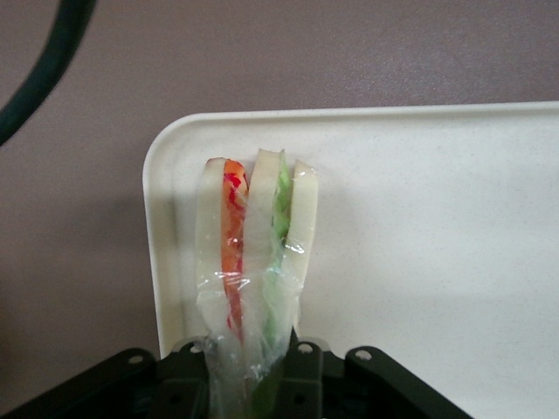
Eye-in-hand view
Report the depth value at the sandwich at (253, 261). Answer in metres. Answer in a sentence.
Looking through the camera, the sandwich at (253, 261) is about 0.132 metres away.
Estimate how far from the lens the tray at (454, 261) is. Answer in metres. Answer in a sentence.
The tray at (454, 261) has a depth from the camera of 0.178 metres.
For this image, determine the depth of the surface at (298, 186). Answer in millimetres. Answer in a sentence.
From where the picture was taken, the surface at (298, 186) is about 158 millimetres away.
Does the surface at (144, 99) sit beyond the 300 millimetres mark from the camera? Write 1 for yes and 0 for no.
0
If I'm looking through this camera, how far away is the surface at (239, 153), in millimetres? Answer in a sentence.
The range from the camera to the surface at (239, 153) is 178 millimetres.
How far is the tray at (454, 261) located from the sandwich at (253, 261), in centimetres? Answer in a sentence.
The 3D distance between the tray at (454, 261) and the sandwich at (253, 261) comes to 11.2 centimetres.
